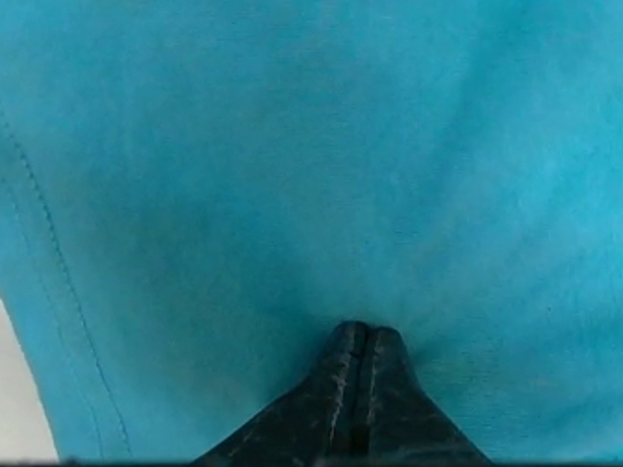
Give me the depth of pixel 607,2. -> about 11.6 centimetres
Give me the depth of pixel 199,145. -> about 14.3 centimetres
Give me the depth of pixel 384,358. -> about 12.1 centimetres
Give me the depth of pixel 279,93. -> about 13.6 centimetres
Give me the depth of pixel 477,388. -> about 14.6 centimetres
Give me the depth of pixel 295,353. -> about 15.5 centimetres
